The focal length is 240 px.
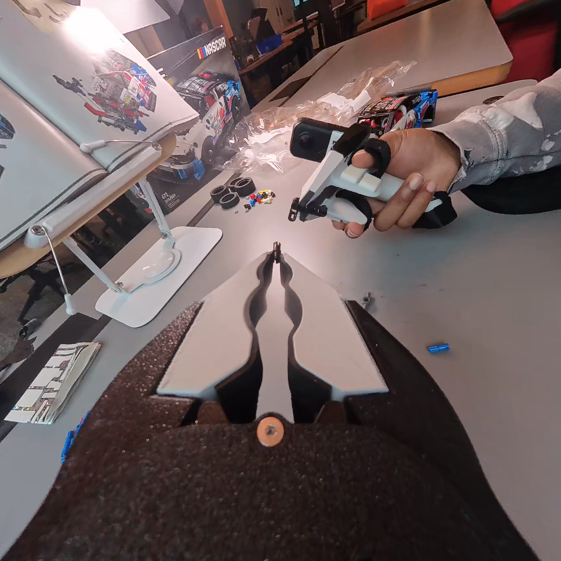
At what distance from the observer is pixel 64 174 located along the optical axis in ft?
0.848

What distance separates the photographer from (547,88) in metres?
0.242

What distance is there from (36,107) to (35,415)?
1.179 ft

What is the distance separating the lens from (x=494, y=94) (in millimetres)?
460

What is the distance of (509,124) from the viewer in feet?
0.806

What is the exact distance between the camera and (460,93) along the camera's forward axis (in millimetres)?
513

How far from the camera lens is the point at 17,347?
0.412 m

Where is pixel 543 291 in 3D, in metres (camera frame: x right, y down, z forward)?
(0.231, 0.010, 0.207)

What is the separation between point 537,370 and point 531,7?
1033mm

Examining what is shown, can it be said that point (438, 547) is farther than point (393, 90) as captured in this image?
No

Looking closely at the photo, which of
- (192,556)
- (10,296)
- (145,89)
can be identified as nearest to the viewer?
(192,556)

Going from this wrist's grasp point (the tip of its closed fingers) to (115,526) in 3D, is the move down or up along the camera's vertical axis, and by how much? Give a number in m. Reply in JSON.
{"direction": "down", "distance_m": 0.056}

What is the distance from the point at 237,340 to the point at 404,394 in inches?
2.02

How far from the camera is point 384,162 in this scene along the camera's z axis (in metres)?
0.213

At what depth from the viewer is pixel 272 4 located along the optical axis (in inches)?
169.26

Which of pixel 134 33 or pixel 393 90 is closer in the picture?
pixel 134 33

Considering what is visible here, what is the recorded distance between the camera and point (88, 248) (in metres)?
2.211

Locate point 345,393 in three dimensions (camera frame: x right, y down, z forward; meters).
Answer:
(0.018, 0.030, 0.063)

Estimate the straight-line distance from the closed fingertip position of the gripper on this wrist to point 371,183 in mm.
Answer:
121

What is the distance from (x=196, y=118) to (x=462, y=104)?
531 mm

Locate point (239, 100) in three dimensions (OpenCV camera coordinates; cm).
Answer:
(-11.3, -49.6, 64.8)

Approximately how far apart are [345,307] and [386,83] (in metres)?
0.632

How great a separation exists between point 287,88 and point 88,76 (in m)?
0.919

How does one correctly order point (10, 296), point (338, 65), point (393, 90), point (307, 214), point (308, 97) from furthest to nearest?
point (10, 296) → point (338, 65) → point (308, 97) → point (393, 90) → point (307, 214)

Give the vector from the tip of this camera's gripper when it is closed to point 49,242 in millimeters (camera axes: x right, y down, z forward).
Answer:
(-242, -26, 94)

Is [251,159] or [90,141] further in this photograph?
[251,159]

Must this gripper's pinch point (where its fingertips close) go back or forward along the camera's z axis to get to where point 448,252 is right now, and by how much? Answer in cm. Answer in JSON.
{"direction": "forward", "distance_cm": 11.2}
